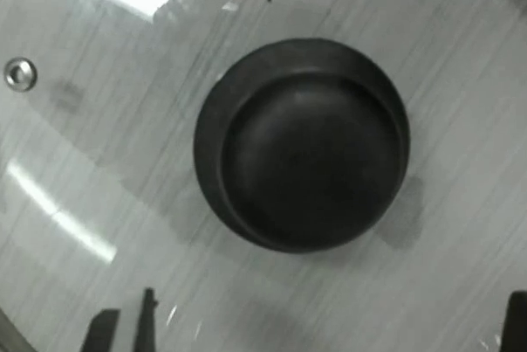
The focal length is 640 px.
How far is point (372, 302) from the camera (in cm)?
22.4
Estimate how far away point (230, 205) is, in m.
0.165
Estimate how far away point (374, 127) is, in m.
0.152
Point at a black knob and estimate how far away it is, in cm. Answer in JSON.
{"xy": [299, 135], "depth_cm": 15.2}
